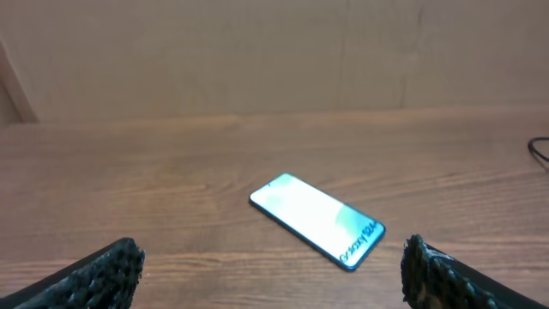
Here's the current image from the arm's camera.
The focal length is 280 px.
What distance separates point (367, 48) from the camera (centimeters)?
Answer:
It's roughly 55.9 cm from the lens.
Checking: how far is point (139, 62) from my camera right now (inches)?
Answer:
Somewhere near 21.8 in.
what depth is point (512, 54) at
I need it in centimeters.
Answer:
I'd estimate 57.6 cm.
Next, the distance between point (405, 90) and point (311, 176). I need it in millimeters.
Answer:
Best guess: 348 mm.
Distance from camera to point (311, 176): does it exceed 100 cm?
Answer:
No.
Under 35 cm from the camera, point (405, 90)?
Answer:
No.
